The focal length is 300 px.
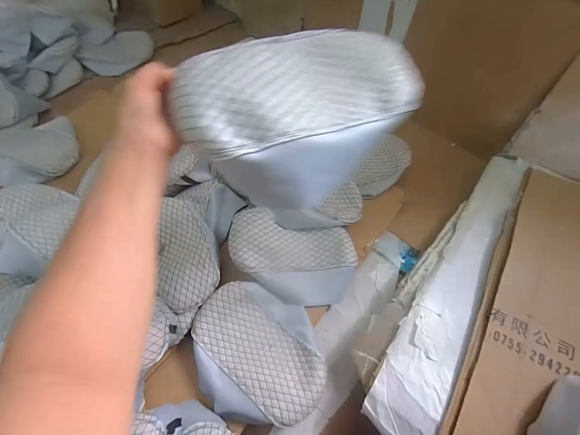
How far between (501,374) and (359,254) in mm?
354

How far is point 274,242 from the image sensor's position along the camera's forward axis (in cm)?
70.1

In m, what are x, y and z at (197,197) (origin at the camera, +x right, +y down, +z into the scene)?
(-0.240, -0.052, 0.779)

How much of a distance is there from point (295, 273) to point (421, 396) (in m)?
0.328

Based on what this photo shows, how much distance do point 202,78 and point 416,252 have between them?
2.132ft

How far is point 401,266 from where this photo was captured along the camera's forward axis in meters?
0.744

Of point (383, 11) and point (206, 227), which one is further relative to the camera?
point (383, 11)

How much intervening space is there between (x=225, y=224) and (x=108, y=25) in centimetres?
110.8

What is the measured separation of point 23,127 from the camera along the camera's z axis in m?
1.056

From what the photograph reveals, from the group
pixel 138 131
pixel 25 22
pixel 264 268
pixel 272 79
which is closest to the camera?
pixel 138 131

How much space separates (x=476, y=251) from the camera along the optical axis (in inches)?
26.18

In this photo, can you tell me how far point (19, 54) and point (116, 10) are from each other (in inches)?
18.36

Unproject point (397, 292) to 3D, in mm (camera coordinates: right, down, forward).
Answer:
(238, 165, 663)

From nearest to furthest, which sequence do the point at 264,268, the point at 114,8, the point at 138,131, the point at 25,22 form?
the point at 138,131
the point at 264,268
the point at 25,22
the point at 114,8

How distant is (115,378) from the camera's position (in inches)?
8.65

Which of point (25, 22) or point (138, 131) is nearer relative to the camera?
point (138, 131)

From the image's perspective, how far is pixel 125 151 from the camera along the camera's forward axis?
0.294 m

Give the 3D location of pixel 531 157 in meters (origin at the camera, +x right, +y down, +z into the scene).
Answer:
(0.628, -0.155, 0.781)

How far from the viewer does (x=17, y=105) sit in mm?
1031

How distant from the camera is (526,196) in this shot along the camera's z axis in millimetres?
707

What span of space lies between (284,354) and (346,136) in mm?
465

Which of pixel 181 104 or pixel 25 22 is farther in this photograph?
pixel 25 22

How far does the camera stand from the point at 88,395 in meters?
0.202
